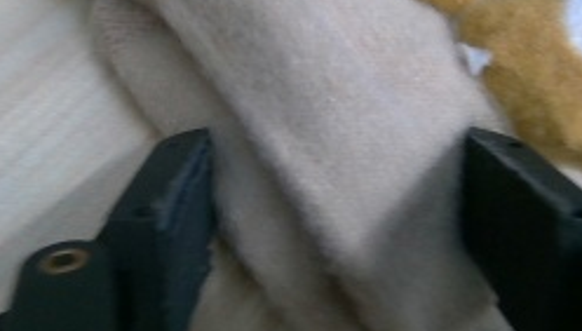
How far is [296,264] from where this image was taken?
91 mm

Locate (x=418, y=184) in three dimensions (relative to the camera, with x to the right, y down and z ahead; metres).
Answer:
(0.022, 0.003, 0.090)

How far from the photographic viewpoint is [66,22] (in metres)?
0.114

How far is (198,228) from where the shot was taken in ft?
0.272

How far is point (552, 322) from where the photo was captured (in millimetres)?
71

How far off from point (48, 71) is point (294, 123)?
6.0 cm

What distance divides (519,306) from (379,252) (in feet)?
0.074

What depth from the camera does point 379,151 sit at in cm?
8.7

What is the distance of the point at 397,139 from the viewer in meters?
0.089

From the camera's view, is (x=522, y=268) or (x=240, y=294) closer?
(x=522, y=268)

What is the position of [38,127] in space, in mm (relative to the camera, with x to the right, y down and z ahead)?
(-52, -8, 105)

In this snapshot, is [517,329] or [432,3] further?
[432,3]

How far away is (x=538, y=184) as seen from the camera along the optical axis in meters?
0.074

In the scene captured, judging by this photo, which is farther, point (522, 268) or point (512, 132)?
point (512, 132)

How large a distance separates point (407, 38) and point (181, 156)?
0.047 meters

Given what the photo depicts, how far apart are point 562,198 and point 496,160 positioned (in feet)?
0.045

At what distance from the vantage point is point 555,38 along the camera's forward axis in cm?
11.0

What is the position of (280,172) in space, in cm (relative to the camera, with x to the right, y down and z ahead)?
(-0.2, 0.1, 8.6)

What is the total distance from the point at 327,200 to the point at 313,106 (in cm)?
1.6

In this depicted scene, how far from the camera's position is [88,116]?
0.357ft

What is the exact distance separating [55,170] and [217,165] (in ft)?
0.118
